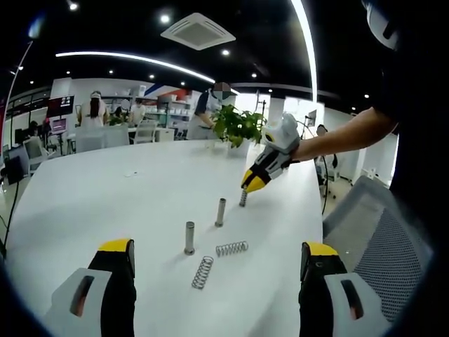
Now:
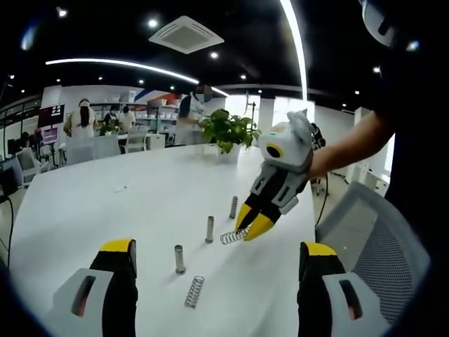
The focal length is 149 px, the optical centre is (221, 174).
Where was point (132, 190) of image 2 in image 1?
[142, 176]
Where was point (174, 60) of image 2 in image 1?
[185, 56]
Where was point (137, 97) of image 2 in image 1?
[147, 91]
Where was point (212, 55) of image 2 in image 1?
[223, 52]
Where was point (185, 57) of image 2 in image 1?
[197, 54]
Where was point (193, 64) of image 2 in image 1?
[205, 61]
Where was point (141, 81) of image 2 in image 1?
[151, 76]
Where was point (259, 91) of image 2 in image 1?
[270, 90]
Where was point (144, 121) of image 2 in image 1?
[154, 116]
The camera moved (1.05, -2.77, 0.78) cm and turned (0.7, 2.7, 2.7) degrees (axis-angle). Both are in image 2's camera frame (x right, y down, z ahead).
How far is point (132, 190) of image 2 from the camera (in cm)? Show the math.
In image 1: (142, 176)
Lens distortion: too large to triangulate
Depth ≈ 43.1 cm
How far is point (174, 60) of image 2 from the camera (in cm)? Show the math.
In image 1: (185, 56)
Lens distortion: too large to triangulate
Depth ≈ 315.1 cm
